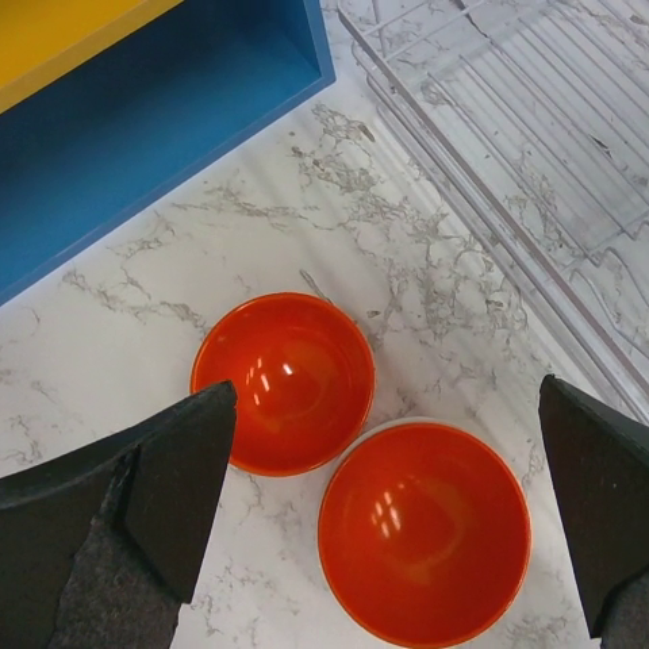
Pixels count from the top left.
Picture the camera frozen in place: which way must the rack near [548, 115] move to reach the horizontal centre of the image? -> Left.
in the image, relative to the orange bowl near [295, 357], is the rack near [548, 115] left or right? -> Right.
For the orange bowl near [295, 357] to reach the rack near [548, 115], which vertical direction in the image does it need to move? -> Up.
